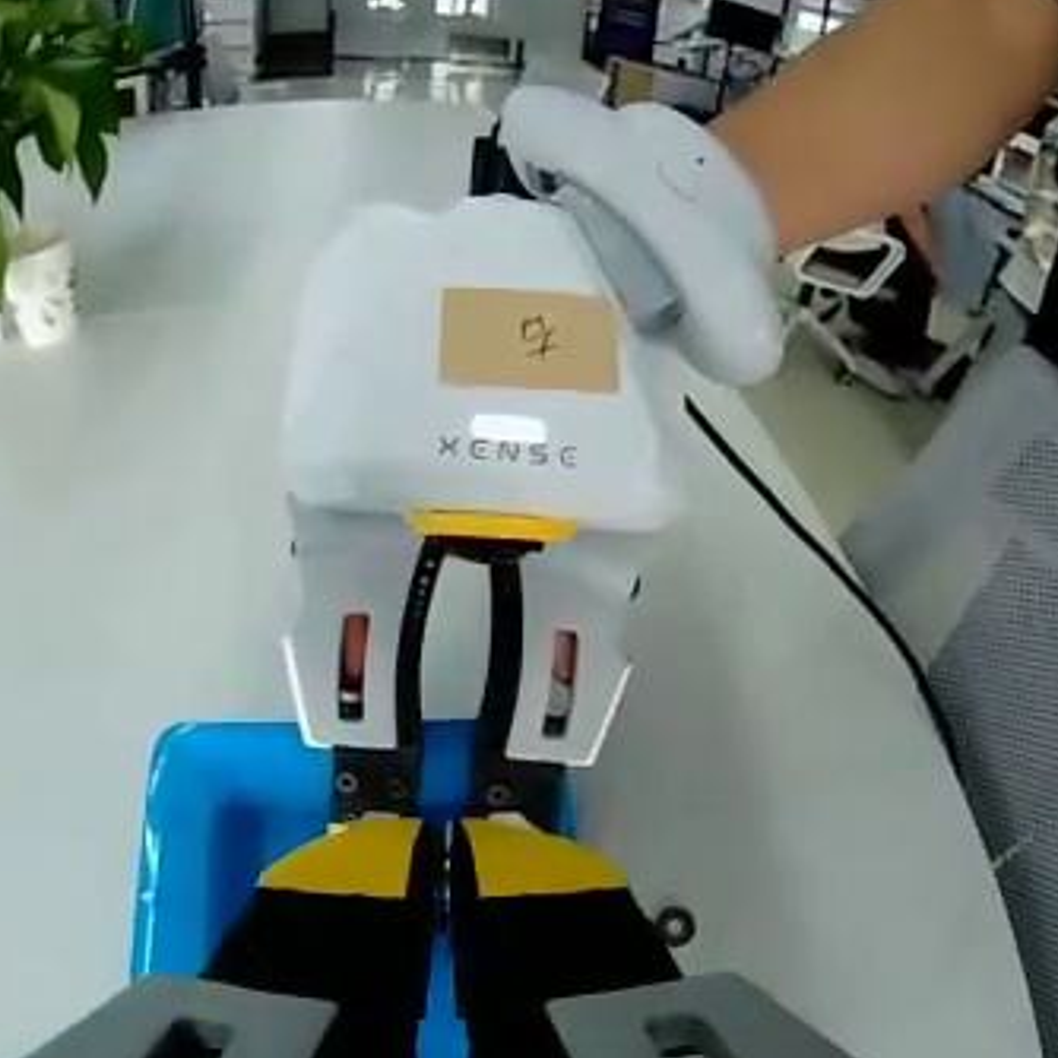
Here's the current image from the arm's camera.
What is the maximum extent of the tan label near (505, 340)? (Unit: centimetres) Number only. 2.5
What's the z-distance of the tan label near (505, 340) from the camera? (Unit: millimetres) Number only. 92
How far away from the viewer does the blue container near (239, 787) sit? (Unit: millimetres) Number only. 207
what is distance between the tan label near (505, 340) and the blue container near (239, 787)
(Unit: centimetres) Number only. 18.0
